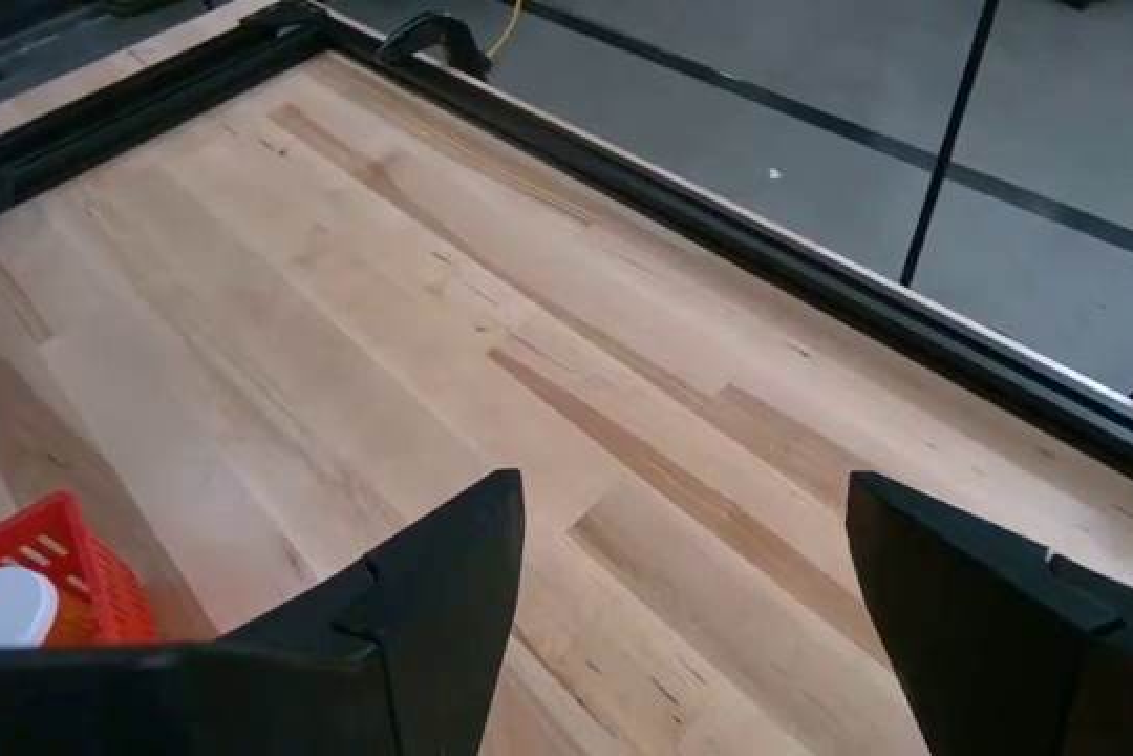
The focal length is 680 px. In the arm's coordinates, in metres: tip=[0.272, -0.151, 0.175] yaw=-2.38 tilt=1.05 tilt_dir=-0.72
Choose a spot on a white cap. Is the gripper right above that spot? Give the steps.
White cap: at (5, 601)
Spot straight below the gripper: (732, 746)
Gap right in the image ≈ -0.252 m
Gap up in the image ≈ 0.034 m
Image right, in the arm's axes = (cos(yaw), sin(yaw)) = (cos(-2.38), sin(-2.38)) = (-0.724, -0.690)
Image up, in the arm's axes = (-sin(yaw), cos(yaw)) = (0.690, -0.724)
Move = gap right · image right + gap up · image up = -0.252 · (-0.724, -0.690) + 0.034 · (0.690, -0.724) = (0.206, 0.149) m
Goal = tip + move = (0.272, -0.151) + (0.206, 0.149) = (0.478, -0.002) m
Length of the move = √(0.206² + 0.149²) = 0.254 m
Lined up (within 0.02 m)? 0.254 ≥ 0.02, so no
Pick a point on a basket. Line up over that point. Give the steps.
Basket: at (43, 542)
Spot straight below the gripper: (732, 746)
Gap right in the image ≈ -0.273 m
Gap up in the image ≈ 0.067 m
Image right, in the arm's axes = (cos(yaw), sin(yaw)) = (cos(-2.38), sin(-2.38)) = (-0.724, -0.690)
Image up, in the arm's axes = (-sin(yaw), cos(yaw)) = (0.690, -0.724)
Move = gap right · image right + gap up · image up = -0.273 · (-0.724, -0.690) + 0.067 · (0.690, -0.724) = (0.244, 0.140) m
Goal = tip + move = (0.272, -0.151) + (0.244, 0.140) = (0.516, -0.011) m
Length of the move = √(0.244² + 0.140²) = 0.281 m
Lined up before moving (within 0.02 m)? 0.281 ≥ 0.02, so no
